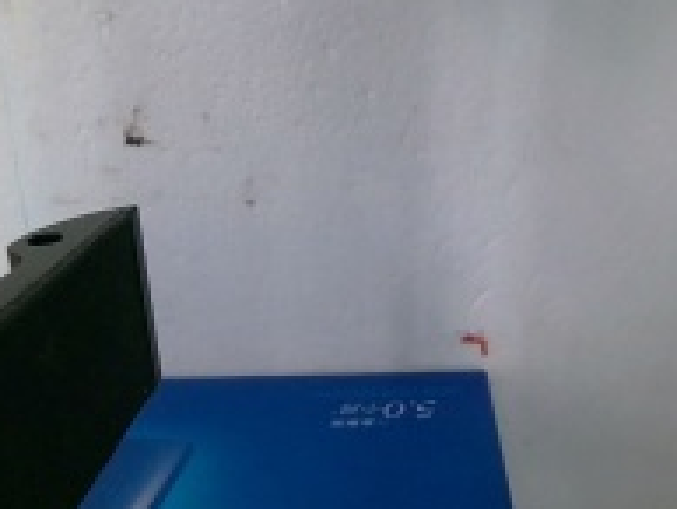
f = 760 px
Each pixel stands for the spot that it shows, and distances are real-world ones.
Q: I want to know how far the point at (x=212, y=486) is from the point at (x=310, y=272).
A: Approximately 0.079 m.
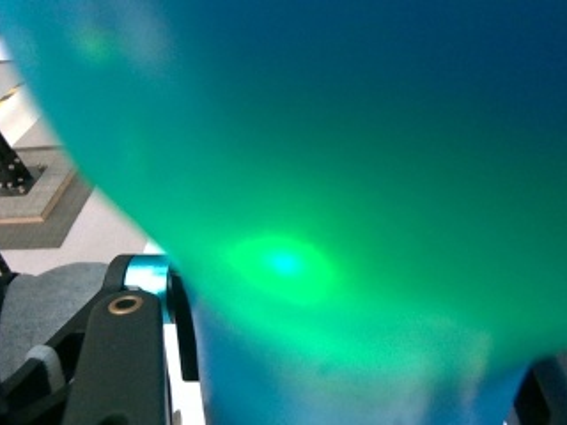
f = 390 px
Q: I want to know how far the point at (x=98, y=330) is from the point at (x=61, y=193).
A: Approximately 1.462 m.
